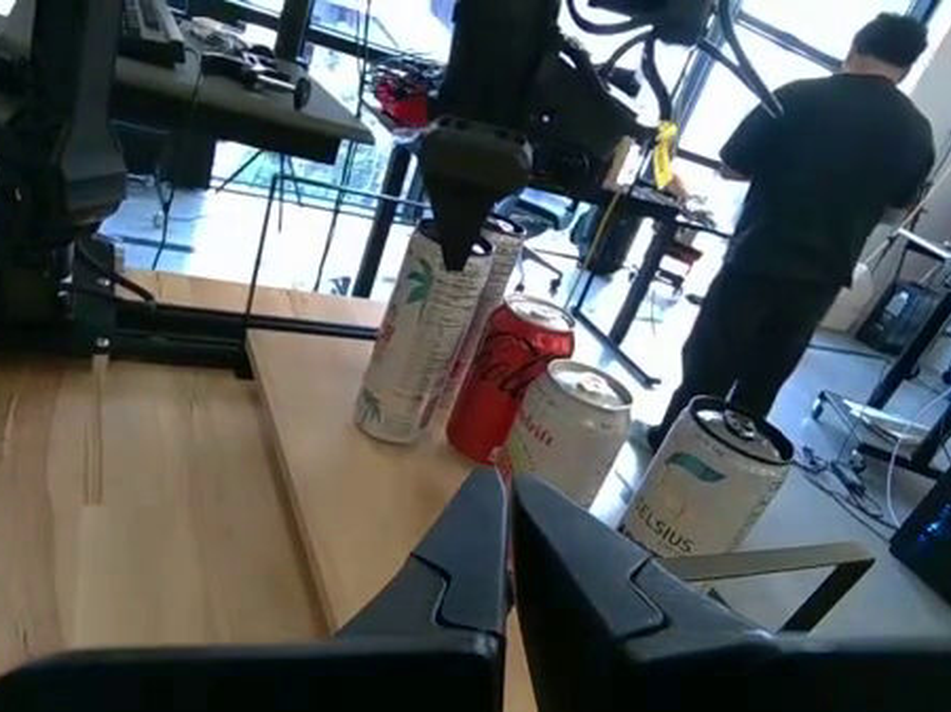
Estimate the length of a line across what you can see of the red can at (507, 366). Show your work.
Actual size ≈ 12.6 cm
Endpoints: (450, 443), (552, 306)
Size in pixels = √((552 − 450)² + (443 − 306)²) = 171 px
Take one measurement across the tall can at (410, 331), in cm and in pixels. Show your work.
Actual size ≈ 5.4 cm
Endpoints: (383, 322), (457, 348)
Size in pixels = √((457 − 383)² + (348 − 322)²) = 78 px
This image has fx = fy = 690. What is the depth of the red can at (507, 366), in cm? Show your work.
Depth = focal length × actual size / size in pixels = 690 × 12.6 / 171 = 50.8 cm
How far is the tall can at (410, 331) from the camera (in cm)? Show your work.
Depth = focal length × actual size / size in pixels = 690 × 5.4 / 78 = 47.8 cm
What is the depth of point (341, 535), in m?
0.407
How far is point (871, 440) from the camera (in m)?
3.103
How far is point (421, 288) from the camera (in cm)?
45.6
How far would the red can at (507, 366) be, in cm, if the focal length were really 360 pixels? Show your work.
Depth = focal length × actual size / size in pixels = 360 × 12.6 / 171 = 26.5 cm
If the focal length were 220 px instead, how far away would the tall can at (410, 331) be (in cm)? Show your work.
Depth = focal length × actual size / size in pixels = 220 × 5.4 / 78 = 15.2 cm
